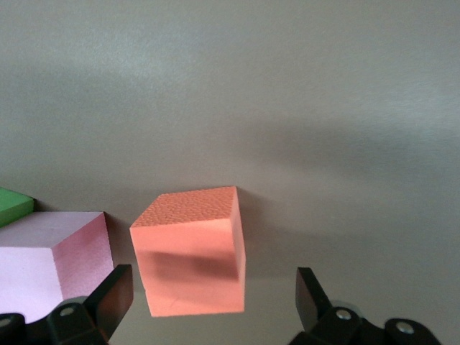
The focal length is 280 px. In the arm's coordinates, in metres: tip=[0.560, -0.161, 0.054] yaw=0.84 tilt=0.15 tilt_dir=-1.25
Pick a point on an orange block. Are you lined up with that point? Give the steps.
Orange block: pixel (190, 251)
Going straight down, the gripper lands at: (214, 280)
Offset right in the picture ≈ -0.012 m
Offset up in the picture ≈ 0.020 m
Picture right, in the arm's axes = (cos(yaw), sin(yaw)) = (cos(0.84), sin(0.84)) = (0.667, 0.745)
Picture up, in the arm's axes = (-sin(yaw), cos(yaw)) = (-0.745, 0.667)
Move = offset right × picture right + offset up × picture up = -0.012 × (0.667, 0.745) + 0.020 × (-0.745, 0.667) = (-0.023, 0.004) m
Target = tip + move = (0.560, -0.161) + (-0.023, 0.004) = (0.537, -0.157) m
Length of the move = √((-0.023)² + 0.004²) = 0.023 m
Lined up (within 0.02 m)? 0.023 ≥ 0.02, so no
